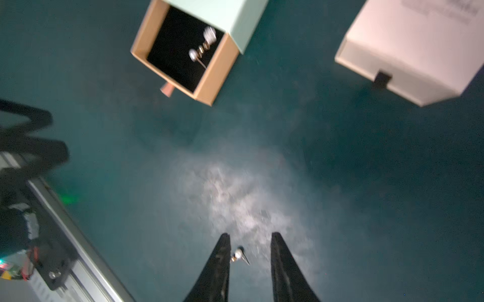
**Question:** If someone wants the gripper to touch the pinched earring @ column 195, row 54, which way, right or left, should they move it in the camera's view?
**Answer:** Left.

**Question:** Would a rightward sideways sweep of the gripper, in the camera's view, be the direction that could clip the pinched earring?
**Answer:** No.

